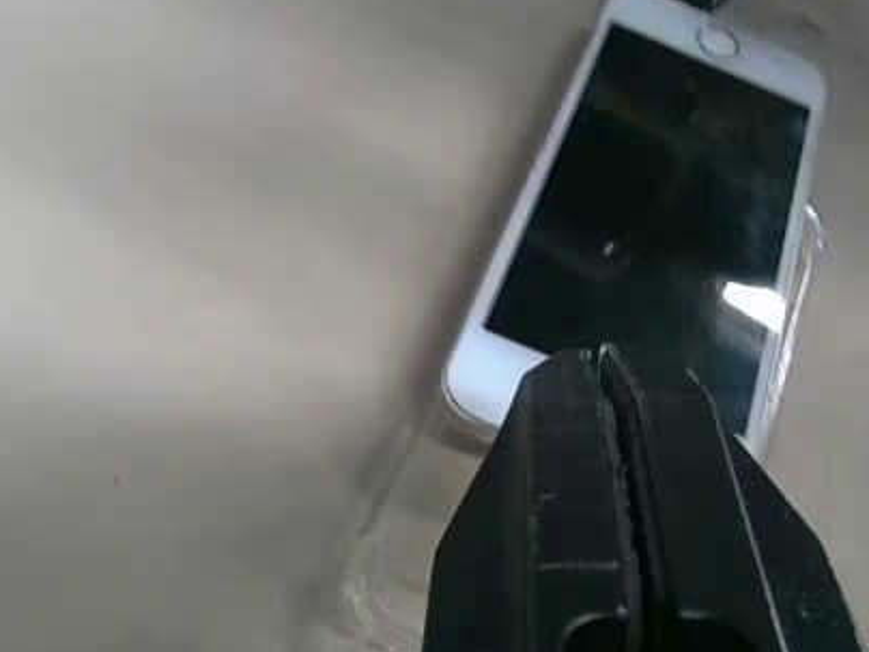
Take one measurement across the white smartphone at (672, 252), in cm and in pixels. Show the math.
Actual size ≈ 5.7 cm
Edge pixels: (523, 190), (785, 300)
Apparent size = √((785 - 523)² + (300 - 190)²) = 284 px
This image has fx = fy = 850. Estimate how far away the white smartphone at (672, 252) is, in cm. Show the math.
Depth = focal length · actual size / apparent size = 850 · 5.7 / 284 = 17.1 cm
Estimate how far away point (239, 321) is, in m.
0.148
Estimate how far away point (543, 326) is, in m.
0.156
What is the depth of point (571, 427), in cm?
7.3
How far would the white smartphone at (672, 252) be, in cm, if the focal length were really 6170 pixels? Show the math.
Depth = focal length · actual size / apparent size = 6170 · 5.7 / 284 = 123.8 cm
